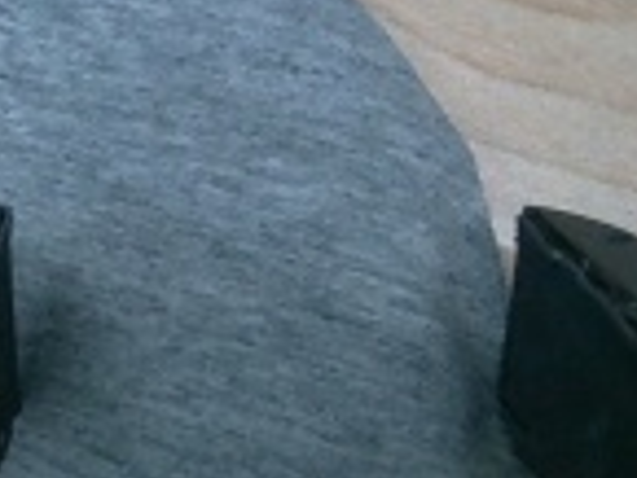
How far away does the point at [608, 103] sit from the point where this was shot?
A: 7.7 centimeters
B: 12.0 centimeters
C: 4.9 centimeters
B
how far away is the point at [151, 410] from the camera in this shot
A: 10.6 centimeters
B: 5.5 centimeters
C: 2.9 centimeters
A
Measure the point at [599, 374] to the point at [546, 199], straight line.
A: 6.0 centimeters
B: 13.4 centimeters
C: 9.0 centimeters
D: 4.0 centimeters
D
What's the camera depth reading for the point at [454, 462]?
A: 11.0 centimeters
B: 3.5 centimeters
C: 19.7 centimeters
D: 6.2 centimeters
A
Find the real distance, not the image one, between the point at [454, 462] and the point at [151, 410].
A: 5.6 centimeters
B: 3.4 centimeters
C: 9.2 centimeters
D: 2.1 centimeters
B
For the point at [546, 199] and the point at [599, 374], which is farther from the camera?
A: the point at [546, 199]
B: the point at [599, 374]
A
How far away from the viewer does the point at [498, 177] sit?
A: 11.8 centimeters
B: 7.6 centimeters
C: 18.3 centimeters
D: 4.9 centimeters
A
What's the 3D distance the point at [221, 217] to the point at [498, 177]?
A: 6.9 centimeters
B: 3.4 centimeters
B
